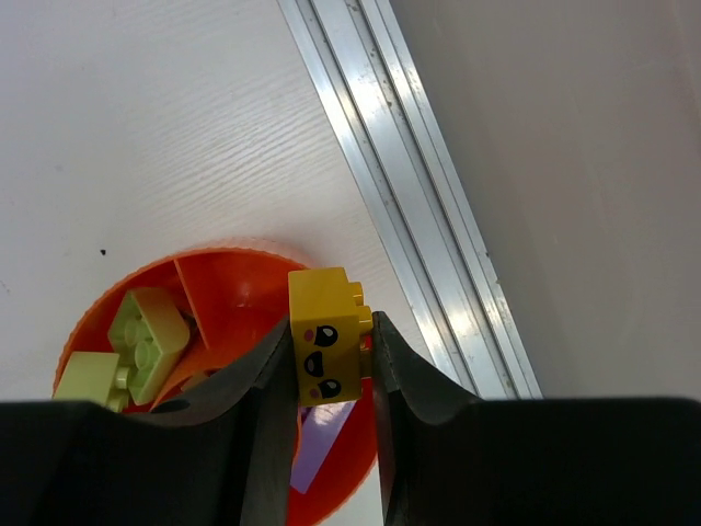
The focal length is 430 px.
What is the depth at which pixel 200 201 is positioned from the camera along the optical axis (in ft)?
0.880

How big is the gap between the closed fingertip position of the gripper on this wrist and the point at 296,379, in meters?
0.032

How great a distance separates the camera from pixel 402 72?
0.945ft

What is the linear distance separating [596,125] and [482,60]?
80 mm

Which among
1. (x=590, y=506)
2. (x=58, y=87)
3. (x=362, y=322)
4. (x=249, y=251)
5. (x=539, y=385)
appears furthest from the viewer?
(x=539, y=385)

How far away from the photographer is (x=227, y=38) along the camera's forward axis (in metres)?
0.257

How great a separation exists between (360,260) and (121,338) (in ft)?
0.491

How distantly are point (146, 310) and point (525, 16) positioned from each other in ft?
0.736

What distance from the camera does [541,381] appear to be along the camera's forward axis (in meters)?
0.341

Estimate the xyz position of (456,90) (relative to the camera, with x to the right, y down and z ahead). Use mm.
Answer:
(66, -112, 276)

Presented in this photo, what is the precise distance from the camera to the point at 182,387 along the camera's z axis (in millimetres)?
156

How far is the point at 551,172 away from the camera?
237 mm

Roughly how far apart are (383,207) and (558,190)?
11.3 cm

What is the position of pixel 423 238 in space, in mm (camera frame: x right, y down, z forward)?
(51, -20, 316)

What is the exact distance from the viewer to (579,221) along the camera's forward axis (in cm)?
23.5

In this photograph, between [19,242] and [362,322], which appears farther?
[19,242]

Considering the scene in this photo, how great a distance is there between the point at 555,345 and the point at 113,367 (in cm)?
27.8

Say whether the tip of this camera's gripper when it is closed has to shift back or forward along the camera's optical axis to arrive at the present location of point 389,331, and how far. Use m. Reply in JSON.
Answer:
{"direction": "back", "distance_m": 0.027}

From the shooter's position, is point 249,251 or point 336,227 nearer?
point 249,251

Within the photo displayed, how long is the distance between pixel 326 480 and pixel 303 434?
3.3 centimetres

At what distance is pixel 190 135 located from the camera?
262mm

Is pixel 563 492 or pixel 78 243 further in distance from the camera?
pixel 78 243

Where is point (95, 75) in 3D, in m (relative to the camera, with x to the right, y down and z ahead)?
(-0.149, -0.111, 0.248)

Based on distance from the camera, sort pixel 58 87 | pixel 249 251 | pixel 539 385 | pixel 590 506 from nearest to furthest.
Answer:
pixel 590 506, pixel 249 251, pixel 58 87, pixel 539 385

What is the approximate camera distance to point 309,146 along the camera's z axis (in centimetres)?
27.5

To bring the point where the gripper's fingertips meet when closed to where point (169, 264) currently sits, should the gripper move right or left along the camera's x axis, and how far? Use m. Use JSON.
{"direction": "left", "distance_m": 0.075}

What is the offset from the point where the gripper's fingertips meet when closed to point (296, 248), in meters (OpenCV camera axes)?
(-0.032, -0.031, 0.134)
